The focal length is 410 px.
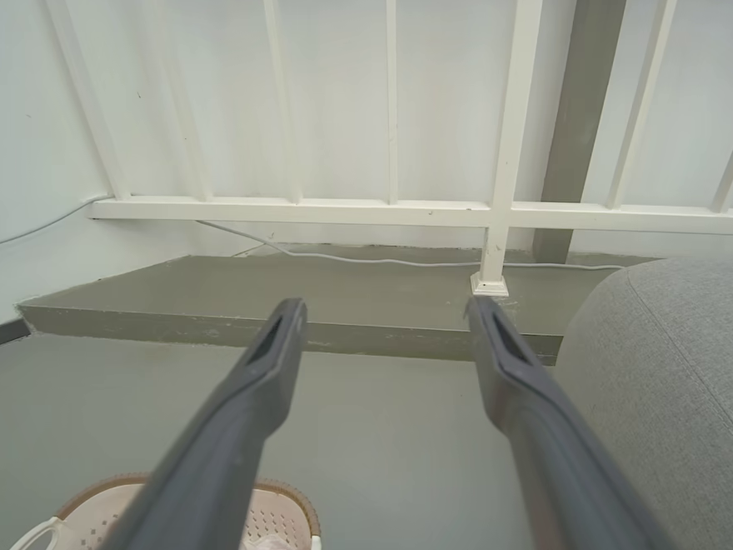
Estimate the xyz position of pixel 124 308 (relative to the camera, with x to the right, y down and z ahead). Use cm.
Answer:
(-48.9, 6.8, 83.2)

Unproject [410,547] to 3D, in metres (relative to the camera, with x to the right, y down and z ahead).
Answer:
(0.053, 0.328, 0.491)

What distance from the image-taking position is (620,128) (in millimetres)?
818

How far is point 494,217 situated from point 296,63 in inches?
20.78

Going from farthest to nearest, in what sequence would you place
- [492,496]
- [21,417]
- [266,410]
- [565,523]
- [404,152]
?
[404,152], [21,417], [492,496], [266,410], [565,523]

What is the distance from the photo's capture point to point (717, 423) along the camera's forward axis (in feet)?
0.897

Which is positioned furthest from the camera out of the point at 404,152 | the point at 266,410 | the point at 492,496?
the point at 404,152

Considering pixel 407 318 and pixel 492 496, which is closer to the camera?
pixel 492 496

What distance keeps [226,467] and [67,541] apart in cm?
49.6

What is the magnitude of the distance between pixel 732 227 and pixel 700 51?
310 millimetres

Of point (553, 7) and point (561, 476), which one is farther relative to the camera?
point (553, 7)

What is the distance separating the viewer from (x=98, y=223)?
88.6 centimetres

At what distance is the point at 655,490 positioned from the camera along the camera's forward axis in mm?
300

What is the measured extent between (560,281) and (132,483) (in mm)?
808

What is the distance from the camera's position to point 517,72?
0.633m

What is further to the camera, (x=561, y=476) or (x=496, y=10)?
(x=496, y=10)

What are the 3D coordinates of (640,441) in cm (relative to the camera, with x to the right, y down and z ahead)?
(22.5, 13.6, 33.0)

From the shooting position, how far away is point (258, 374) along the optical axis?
0.080 meters

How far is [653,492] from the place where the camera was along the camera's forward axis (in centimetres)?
30.1

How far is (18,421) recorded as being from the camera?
682 millimetres

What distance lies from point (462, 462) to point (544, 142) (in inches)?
27.74

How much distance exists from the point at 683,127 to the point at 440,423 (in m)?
0.710

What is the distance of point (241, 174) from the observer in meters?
1.018
